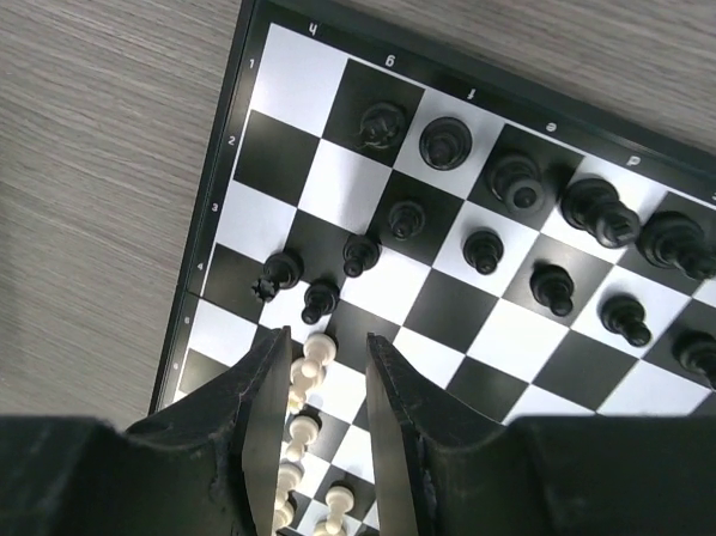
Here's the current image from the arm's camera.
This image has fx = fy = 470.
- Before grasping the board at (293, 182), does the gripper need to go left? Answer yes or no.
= Yes.
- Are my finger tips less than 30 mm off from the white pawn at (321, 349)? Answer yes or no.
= No.
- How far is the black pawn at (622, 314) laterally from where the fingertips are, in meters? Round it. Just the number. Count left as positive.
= -0.11
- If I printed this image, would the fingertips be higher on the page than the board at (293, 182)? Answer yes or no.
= No.
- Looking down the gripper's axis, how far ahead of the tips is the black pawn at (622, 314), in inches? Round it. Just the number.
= 1
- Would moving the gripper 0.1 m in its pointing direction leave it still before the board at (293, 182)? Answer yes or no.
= No.
